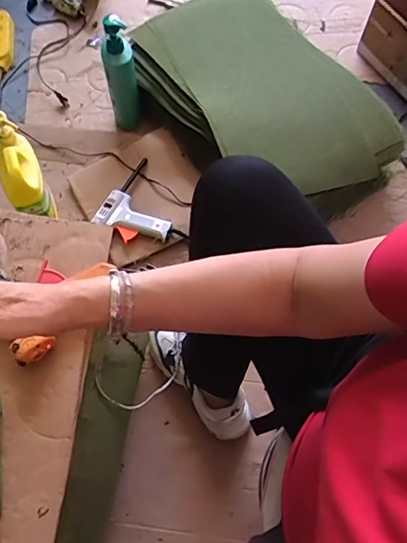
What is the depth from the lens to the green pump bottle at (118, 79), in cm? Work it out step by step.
Edges: (109, 14), (132, 130)
Actual span across the line of sight ≈ 27.0 cm
Span in the image = √((132 - 109)² + (130 - 14)²) = 118 px
Focal length ≈ 450 px
Depth = focal length × actual span / span in the image = 450 × 27.0 / 118 = 103.0 cm
